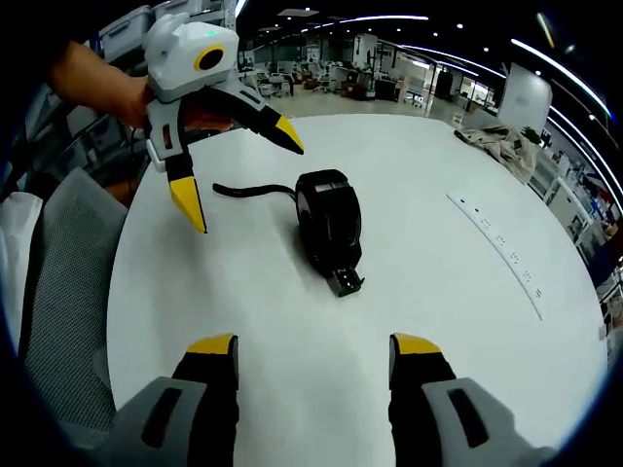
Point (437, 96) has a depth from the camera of 401.7 cm.
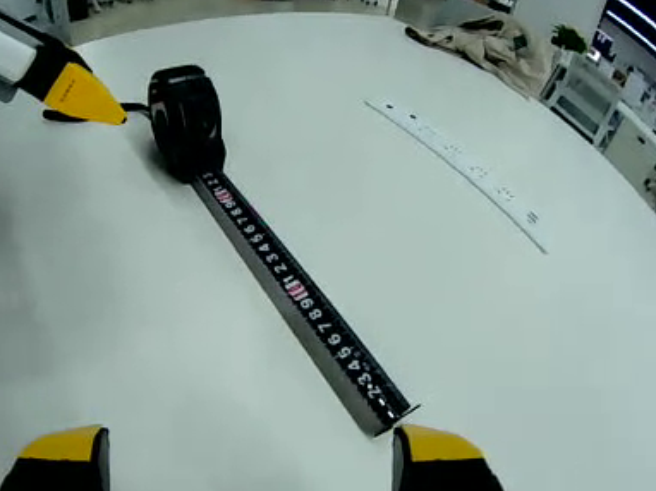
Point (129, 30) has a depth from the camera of 251.9 cm.
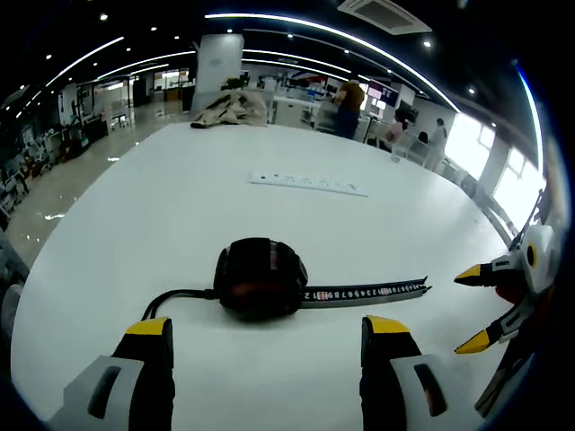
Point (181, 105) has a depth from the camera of 418.0 cm.
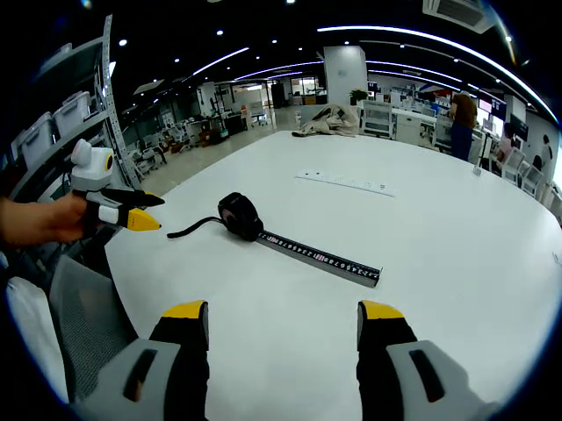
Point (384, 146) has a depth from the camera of 75.8 cm.
